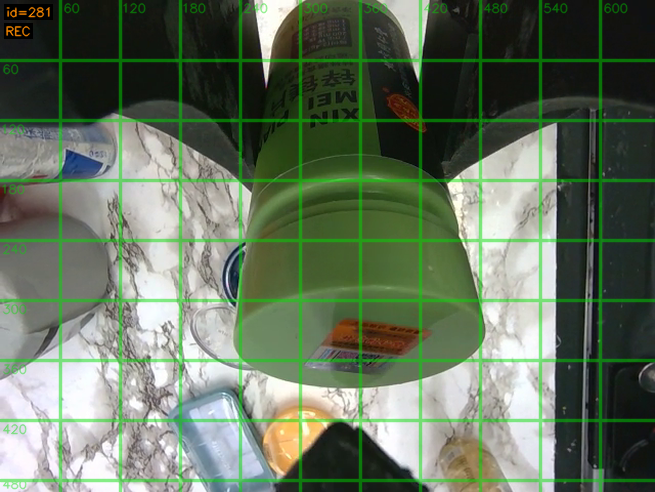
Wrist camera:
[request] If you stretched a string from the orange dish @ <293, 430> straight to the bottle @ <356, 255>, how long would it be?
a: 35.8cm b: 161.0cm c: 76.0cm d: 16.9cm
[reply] a
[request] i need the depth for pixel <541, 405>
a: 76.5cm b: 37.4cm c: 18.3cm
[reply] b
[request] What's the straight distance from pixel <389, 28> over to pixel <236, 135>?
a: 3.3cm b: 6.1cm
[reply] b
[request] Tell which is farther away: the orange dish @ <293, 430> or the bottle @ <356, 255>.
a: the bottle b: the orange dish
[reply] b
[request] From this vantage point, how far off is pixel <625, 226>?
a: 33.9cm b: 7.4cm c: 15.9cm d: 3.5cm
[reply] a
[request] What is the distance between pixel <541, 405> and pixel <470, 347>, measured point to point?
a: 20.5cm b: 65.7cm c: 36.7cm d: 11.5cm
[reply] c
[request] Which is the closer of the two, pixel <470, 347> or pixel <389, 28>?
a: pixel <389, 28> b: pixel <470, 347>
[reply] b
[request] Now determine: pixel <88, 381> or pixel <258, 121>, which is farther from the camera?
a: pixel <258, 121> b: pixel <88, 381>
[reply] b
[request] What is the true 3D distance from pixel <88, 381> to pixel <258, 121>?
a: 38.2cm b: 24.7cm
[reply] a
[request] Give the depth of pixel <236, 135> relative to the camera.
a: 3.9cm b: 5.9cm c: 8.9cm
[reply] c
